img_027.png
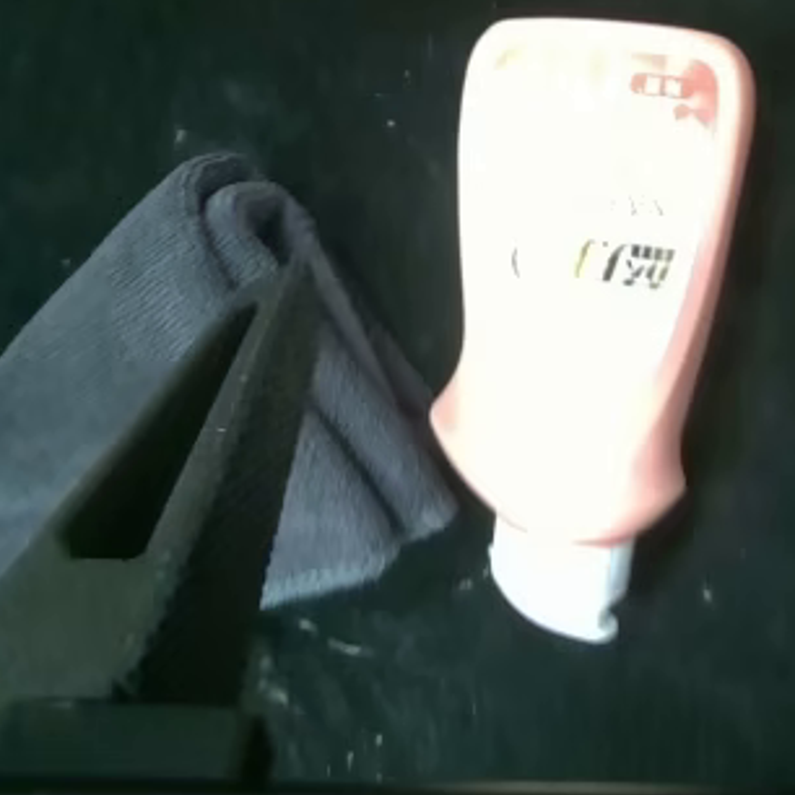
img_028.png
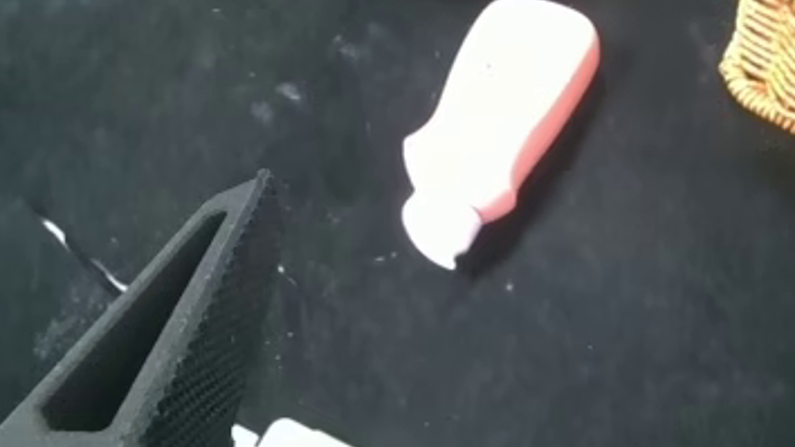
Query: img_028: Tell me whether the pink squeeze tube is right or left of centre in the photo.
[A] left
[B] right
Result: [B] right
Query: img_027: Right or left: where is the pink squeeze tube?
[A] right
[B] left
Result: [A] right
